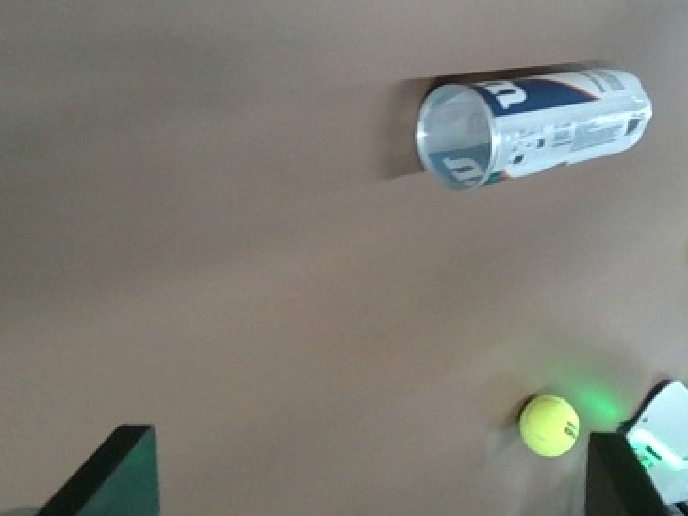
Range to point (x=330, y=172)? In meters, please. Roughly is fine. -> 0.50 m
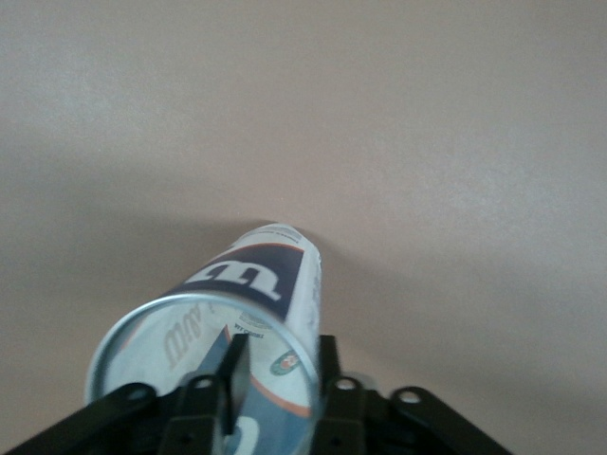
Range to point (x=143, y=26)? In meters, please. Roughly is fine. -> 0.29 m
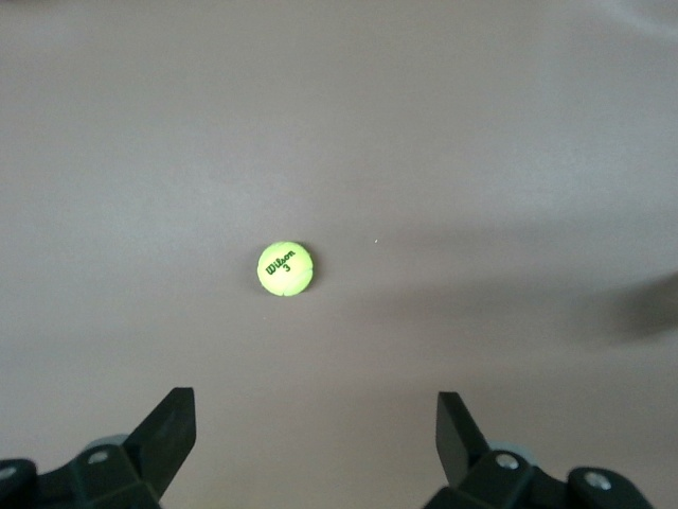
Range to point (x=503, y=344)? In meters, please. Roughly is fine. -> 0.56 m
